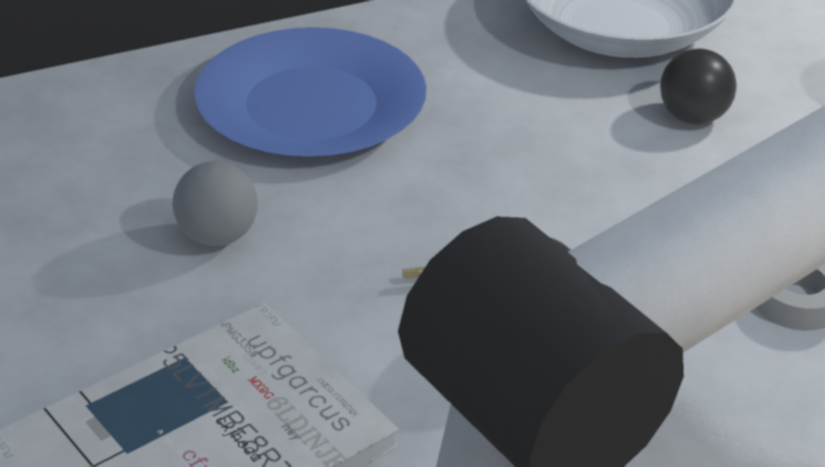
real distance the point at (116, 454) to the point at (190, 91):
15 inches
nearest to cam (the plate at (310, 91)|the point at (243, 378)):
the point at (243, 378)
farther item, the point at (116, 454) vs the ball at (698, 86):
the ball at (698, 86)
spatial distance the plate at (310, 91) to the ball at (698, 86):
11 inches
